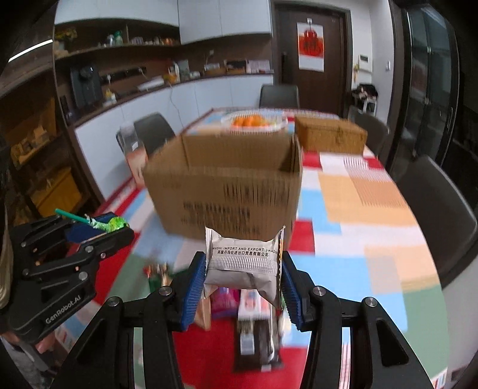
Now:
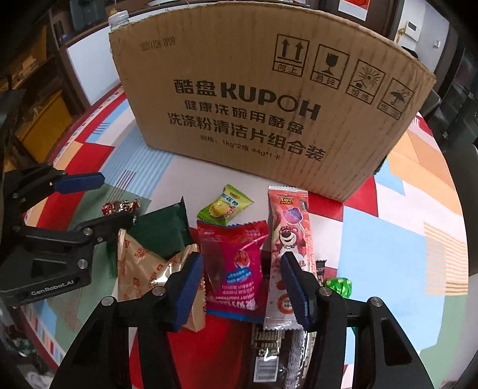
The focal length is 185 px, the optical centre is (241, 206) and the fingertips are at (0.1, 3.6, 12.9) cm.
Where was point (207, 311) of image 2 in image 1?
[211, 315]
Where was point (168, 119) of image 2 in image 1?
[180, 221]
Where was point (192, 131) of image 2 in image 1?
[194, 226]
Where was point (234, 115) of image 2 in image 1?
[214, 218]
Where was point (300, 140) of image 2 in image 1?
[246, 226]
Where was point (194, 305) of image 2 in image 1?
[203, 311]
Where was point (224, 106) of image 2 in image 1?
[208, 214]
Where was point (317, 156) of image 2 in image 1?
[257, 231]
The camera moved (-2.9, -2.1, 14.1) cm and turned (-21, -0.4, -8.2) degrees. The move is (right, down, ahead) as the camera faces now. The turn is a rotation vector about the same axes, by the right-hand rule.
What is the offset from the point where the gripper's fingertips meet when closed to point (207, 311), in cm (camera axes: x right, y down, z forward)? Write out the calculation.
Same point in image 1: (211, 315)
Lens distortion: too large to triangulate
Depth by eye: about 12.0 cm
Right of the camera: about -2.6 cm
Down from the camera: about 7.9 cm
Offset = (right, down, depth) - fingertips = (-2.6, 7.9, 12.0) - (0.1, 3.6, 12.9) = (-2.7, 4.3, -0.9) cm
If I closed now, would that point be between the fingertips? no
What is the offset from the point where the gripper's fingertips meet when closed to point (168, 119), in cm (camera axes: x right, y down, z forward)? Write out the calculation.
Same point in image 1: (180, 221)
Lens distortion: too large to triangulate
Depth by eye: about 14.4 cm
Right of the camera: about -6.6 cm
Down from the camera: about -7.8 cm
Offset = (right, down, depth) - fingertips = (-6.6, -7.8, 14.4) - (0.1, 3.6, 12.9) = (-6.7, -11.4, 1.5) cm
If I closed now, would that point be between the fingertips? no
